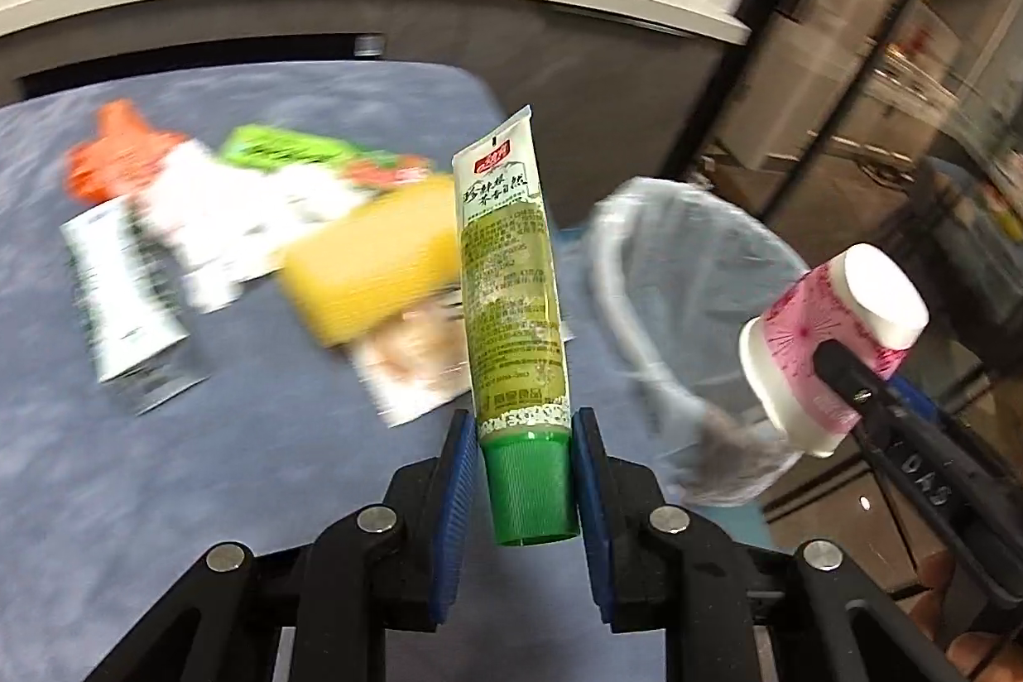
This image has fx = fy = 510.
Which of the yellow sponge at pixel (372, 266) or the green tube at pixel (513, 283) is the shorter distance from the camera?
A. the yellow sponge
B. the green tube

B.

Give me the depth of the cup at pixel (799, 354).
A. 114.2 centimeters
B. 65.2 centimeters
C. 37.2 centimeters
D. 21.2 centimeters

D.

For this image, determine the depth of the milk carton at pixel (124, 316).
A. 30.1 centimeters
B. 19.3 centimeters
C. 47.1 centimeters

B.

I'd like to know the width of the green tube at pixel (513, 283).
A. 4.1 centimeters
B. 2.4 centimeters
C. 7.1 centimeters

B.

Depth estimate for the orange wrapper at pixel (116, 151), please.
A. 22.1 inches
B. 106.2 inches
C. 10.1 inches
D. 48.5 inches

C.

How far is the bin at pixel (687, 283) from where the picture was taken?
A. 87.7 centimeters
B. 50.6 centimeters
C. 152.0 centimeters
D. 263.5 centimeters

B.

